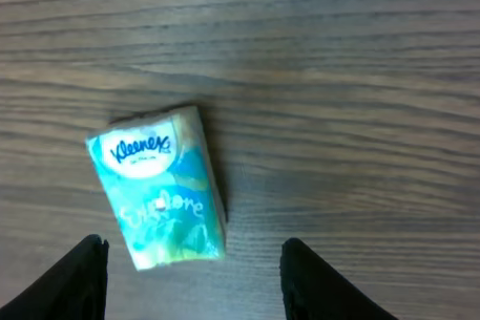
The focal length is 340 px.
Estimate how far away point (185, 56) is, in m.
0.166
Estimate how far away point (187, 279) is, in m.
0.205
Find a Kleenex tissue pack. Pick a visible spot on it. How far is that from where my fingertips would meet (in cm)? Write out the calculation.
Where the fingertips would meet: at (203, 254), depth ~ 9.5 cm
Kleenex tissue pack: at (149, 155), depth ~ 15.4 cm
Forward = object depth - fingertip depth = 15.4 - 9.5 = 5.9 cm
Right of the fingertips ~ -2.4 cm
Down from the fingertips ~ -2.3 cm
Straight-line distance = sqrt(forward**2 + right**2 + down**2) = sqrt(5.9**2 + (-2.4)**2 + (-2.3)**2) = 6.8 cm
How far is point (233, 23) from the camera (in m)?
0.159
